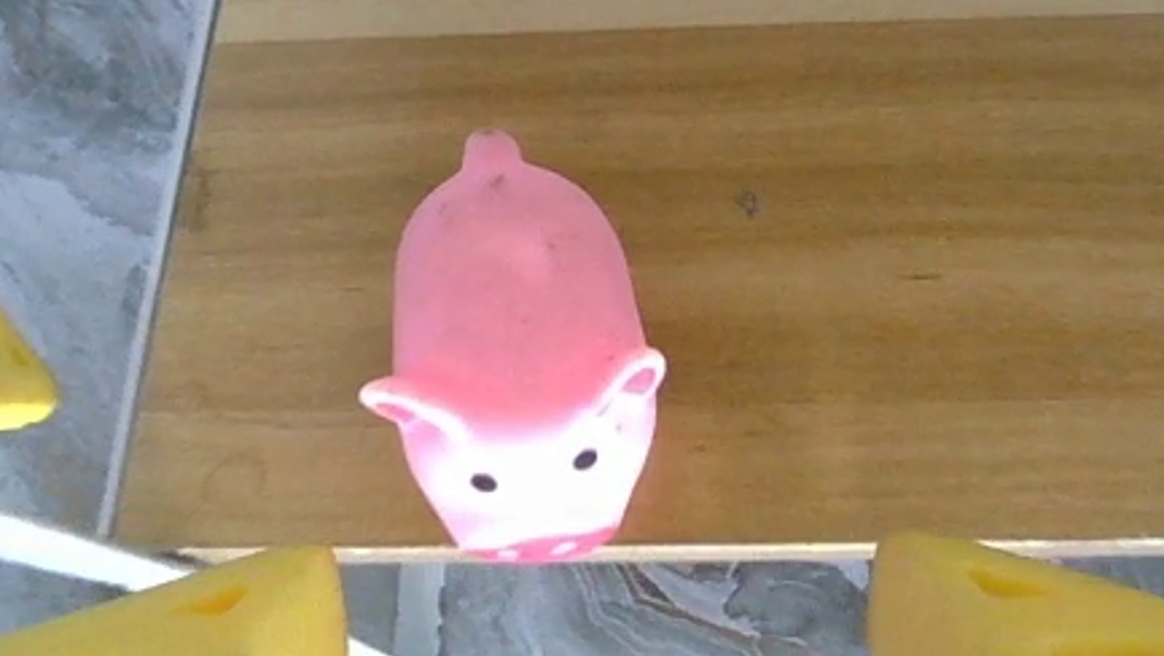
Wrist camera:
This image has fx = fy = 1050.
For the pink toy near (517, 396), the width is 3 cm.
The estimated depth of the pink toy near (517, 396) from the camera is 11 cm.
